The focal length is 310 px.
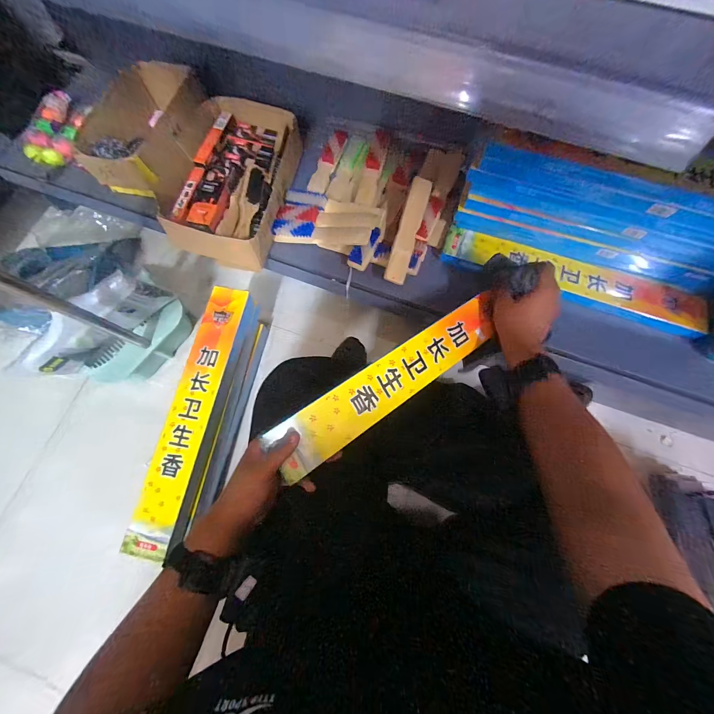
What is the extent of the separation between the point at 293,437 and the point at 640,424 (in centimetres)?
80.0

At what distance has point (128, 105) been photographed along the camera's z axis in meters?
0.626

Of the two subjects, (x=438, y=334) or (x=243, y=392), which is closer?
(x=438, y=334)

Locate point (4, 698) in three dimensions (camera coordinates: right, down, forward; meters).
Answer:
(-1.084, 1.051, 0.945)

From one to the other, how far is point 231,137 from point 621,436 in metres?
1.126

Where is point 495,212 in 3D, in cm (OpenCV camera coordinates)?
(25.9, -27.0, 57.4)

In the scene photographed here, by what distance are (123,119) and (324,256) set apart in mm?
492

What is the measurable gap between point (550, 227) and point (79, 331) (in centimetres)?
89.2

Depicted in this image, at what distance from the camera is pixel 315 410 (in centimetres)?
41.0

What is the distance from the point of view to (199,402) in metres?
0.576

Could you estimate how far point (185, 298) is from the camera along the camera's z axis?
0.799 metres

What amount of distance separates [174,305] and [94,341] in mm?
161

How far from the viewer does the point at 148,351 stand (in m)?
0.669

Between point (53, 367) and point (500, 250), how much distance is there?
0.893m

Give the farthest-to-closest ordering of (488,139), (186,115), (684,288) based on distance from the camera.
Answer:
(186,115) → (684,288) → (488,139)

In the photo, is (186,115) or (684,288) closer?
(684,288)

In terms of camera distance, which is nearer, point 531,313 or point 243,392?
point 531,313

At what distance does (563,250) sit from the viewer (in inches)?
23.74

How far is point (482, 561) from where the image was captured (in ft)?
1.304

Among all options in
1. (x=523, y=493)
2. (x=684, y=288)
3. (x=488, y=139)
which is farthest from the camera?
(x=684, y=288)

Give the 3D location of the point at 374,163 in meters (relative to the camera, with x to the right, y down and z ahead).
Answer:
(0.037, -0.401, 0.637)

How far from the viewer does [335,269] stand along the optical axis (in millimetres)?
622

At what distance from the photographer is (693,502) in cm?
55.6
